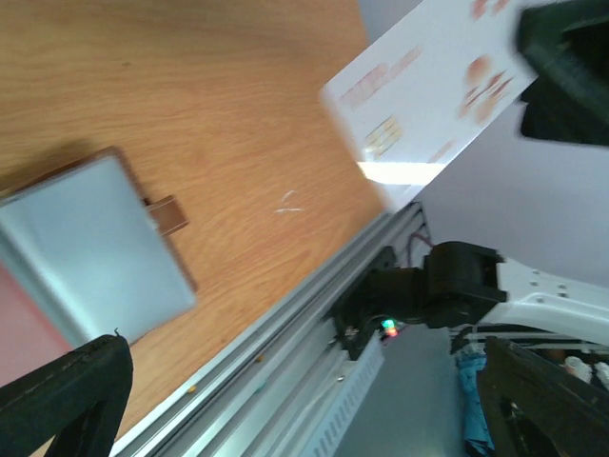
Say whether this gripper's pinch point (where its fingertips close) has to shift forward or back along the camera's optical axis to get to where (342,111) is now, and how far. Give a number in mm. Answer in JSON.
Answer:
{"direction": "forward", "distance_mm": 18}

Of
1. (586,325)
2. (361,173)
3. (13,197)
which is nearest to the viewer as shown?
(13,197)

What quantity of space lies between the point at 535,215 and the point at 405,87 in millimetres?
640

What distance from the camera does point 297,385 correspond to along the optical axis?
13.49 inches

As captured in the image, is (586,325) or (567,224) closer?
(586,325)

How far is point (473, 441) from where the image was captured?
2.206ft

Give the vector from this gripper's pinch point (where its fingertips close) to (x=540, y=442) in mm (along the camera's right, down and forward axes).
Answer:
(50, 12, -17)

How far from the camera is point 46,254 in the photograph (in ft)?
0.590

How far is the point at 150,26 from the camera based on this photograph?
0.267 metres

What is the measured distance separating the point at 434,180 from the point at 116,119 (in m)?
0.595

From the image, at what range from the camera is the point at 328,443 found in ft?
1.190

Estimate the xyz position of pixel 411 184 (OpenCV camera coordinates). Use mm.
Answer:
(39, -15, 133)

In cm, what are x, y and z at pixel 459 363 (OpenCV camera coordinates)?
(31.9, 27.8, 74.9)

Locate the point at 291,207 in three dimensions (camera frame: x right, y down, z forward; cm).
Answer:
(-1.0, -1.9, 37.9)

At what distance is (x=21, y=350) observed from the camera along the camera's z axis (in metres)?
0.167

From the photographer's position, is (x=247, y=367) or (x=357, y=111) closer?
(x=357, y=111)

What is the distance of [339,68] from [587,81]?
42.1 cm

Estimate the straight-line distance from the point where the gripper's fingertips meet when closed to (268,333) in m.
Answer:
0.238

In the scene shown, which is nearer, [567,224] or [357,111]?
[357,111]

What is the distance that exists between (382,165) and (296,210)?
261 mm

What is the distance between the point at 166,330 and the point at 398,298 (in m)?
0.277

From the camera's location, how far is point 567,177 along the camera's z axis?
598 mm

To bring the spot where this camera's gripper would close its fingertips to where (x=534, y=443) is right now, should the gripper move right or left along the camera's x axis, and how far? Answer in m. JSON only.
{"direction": "right", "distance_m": 0.049}

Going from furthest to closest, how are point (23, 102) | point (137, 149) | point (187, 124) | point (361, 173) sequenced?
point (361, 173) > point (187, 124) > point (137, 149) > point (23, 102)

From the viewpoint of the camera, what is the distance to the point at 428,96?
0.413ft

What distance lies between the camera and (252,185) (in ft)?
1.097

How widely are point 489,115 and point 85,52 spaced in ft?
0.749
